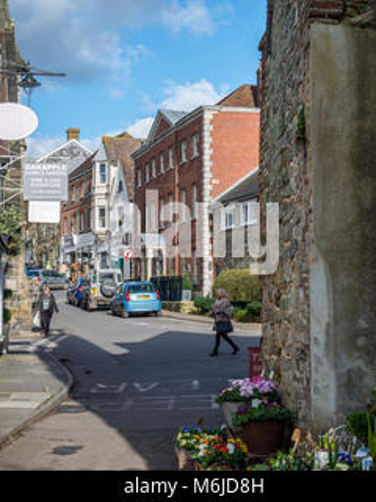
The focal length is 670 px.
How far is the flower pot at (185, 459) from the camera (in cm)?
669.5
